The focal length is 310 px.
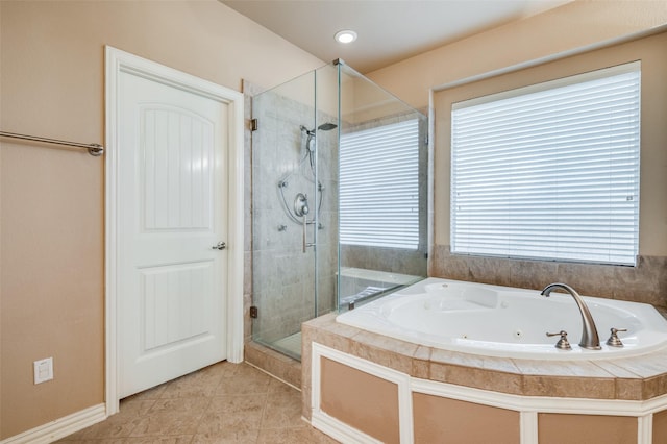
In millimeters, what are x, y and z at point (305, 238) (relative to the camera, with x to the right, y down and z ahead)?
(-208, 122, 2330)

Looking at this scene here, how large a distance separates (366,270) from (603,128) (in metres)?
1.86

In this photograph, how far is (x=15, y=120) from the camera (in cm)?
142

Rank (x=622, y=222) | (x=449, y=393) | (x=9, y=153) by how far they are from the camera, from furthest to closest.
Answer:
(x=622, y=222)
(x=9, y=153)
(x=449, y=393)

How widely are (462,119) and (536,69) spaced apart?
60 cm

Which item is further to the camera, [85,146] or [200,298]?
[200,298]

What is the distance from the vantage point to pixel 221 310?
2.33 metres

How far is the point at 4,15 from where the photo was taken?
4.52 feet

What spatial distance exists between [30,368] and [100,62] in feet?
5.17

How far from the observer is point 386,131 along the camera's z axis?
8.23 ft

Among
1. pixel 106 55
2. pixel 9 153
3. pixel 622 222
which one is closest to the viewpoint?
pixel 9 153

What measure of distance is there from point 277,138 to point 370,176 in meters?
0.79

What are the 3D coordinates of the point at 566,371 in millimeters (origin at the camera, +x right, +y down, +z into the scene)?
(851, 546, 1132)

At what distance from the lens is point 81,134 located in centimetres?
161

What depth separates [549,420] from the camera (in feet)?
3.62

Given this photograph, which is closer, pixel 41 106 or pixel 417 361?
pixel 417 361

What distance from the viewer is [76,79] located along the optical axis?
1588 millimetres

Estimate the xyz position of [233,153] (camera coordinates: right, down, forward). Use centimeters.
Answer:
(-74, -51, 231)

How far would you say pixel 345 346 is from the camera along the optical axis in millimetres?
1483

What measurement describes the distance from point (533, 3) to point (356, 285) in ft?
7.48

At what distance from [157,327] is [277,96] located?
184cm

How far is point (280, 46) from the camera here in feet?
8.64

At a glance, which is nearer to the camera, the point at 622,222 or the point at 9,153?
the point at 9,153
